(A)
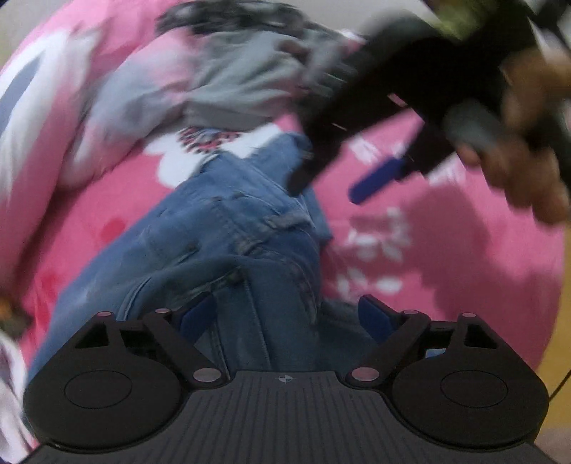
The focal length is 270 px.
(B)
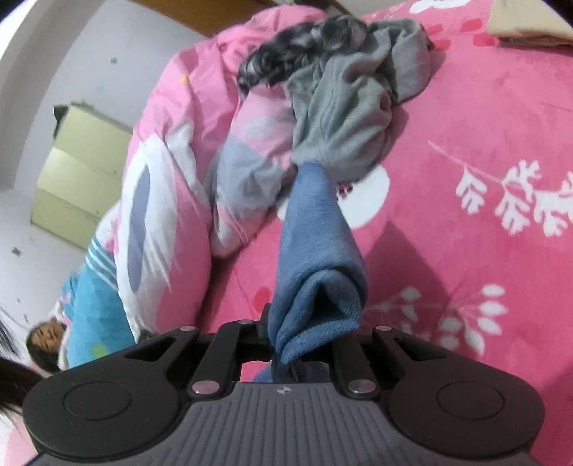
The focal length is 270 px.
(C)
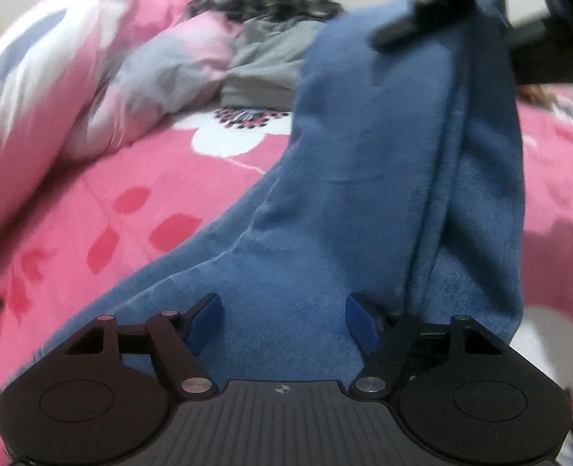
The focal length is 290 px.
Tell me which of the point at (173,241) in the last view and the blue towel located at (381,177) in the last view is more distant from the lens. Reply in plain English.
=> As for the point at (173,241) in the last view and the blue towel located at (381,177) in the last view, the farther away is the point at (173,241) in the last view.
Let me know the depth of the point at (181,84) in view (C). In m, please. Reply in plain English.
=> From where the picture was taken, the point at (181,84) in view (C) is about 0.349 m away.
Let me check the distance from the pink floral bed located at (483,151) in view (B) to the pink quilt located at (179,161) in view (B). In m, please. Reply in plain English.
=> From the pink floral bed located at (483,151) in view (B) to the pink quilt located at (179,161) in view (B) it is 0.472 m.
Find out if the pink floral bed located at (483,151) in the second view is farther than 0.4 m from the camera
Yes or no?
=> No.
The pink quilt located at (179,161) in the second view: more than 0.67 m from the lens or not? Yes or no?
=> No.
